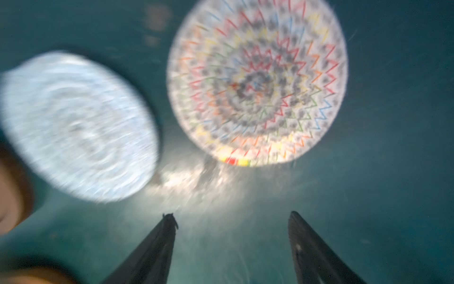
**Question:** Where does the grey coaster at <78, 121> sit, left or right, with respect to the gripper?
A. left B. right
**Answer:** A

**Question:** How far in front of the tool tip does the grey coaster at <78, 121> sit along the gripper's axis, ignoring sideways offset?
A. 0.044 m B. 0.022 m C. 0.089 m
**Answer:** A

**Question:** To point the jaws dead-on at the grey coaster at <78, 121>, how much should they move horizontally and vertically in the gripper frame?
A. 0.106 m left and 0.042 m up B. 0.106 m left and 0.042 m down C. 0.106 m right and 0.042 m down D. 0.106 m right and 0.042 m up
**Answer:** A

